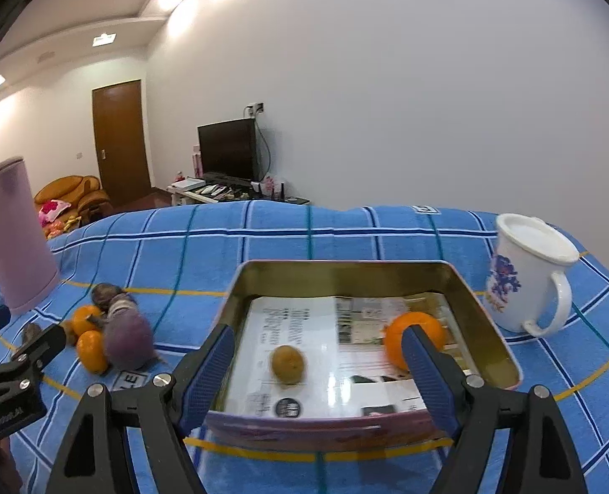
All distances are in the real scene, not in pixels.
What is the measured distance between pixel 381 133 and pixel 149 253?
1.185 metres

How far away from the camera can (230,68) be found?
168.1cm

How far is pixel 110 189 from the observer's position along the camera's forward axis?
3.270m

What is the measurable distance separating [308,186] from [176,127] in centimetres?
220.0

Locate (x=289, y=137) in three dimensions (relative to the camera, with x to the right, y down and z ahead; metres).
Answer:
(-0.102, -0.707, 1.556)

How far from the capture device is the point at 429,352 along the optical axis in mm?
82

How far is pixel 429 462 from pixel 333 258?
0.222 m

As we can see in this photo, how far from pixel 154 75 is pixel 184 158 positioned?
1.740m

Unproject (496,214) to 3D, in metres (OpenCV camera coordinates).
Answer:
(0.291, -0.054, 0.312)

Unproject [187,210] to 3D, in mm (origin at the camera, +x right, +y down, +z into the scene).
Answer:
(-165, -52, 333)

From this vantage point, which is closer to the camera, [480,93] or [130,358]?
[130,358]

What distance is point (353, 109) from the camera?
119.8 centimetres

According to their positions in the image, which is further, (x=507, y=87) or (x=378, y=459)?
(x=507, y=87)

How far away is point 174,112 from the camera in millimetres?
2564

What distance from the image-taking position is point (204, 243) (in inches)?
11.86

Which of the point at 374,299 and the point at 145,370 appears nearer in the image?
the point at 145,370

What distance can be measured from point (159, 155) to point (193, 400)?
4152mm

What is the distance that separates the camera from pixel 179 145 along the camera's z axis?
2.696 meters

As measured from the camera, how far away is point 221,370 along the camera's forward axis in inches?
3.64

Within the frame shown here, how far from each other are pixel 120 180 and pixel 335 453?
15.256 feet

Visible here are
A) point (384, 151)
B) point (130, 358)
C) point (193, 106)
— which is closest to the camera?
point (130, 358)

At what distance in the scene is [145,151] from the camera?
3574 millimetres

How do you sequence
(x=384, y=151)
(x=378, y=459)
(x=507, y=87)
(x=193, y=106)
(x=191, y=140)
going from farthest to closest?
(x=191, y=140) > (x=193, y=106) > (x=384, y=151) > (x=507, y=87) > (x=378, y=459)
